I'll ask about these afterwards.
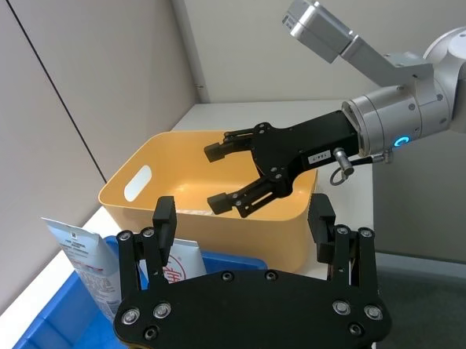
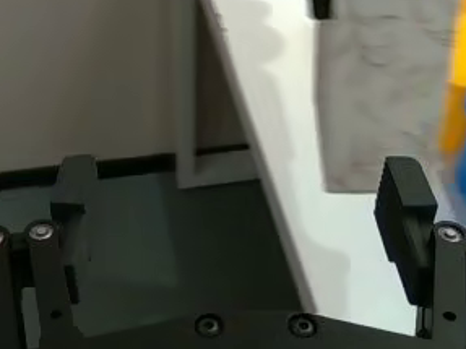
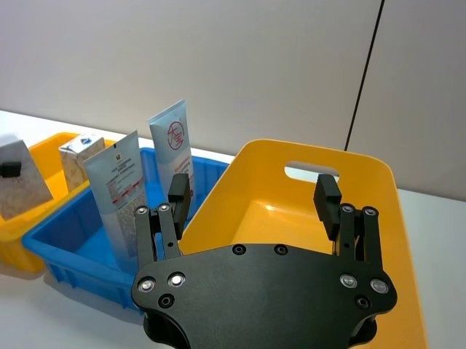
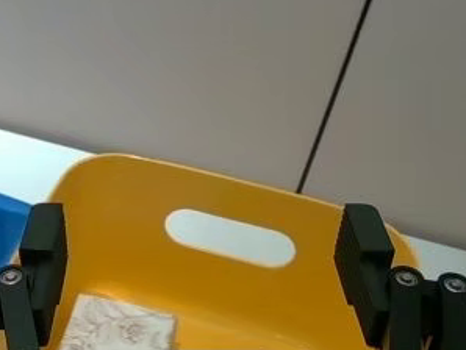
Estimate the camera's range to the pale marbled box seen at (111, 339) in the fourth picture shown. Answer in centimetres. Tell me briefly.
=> It's about 36.6 cm away.
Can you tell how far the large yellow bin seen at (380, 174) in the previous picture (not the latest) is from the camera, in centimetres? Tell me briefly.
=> 36.9 cm from the camera.
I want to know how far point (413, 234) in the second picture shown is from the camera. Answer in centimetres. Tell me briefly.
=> Roughly 15.9 cm from the viewpoint.
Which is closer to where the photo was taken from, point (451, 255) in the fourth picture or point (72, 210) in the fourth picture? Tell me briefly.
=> The closer one is point (72, 210) in the fourth picture.
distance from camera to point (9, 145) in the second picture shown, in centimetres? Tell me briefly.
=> About 126.6 cm from the camera.
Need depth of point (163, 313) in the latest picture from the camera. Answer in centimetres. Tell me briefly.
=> 38.7 cm from the camera.
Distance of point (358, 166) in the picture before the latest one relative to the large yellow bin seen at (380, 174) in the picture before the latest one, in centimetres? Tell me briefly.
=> It comes to 2.9 cm.
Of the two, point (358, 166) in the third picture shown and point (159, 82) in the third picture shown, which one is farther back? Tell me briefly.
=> Point (159, 82) in the third picture shown sits farther back.
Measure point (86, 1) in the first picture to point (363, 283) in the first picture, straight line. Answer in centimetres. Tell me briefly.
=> roughly 65.0 cm
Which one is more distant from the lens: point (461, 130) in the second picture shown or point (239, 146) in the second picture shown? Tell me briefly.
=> Point (239, 146) in the second picture shown is deeper.
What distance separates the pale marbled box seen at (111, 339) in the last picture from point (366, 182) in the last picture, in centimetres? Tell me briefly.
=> It comes to 22.6 cm.
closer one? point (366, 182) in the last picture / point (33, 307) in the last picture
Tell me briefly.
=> Point (33, 307) in the last picture, it seems.
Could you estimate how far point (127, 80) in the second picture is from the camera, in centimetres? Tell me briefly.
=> Somewhere near 119.4 cm.
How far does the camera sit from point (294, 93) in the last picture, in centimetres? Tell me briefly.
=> About 43.9 cm from the camera.
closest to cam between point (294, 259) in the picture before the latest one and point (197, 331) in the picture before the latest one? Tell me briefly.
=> Point (197, 331) in the picture before the latest one sits closer.
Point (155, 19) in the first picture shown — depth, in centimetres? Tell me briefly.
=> It's roughly 76.4 cm from the lens.
